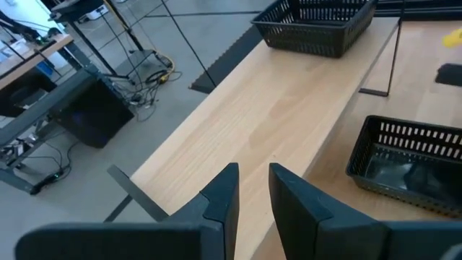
**Question:** The distance from the gripper fingertips to the black basket at 405,163 is what?
**Answer:** 34.2 centimeters.

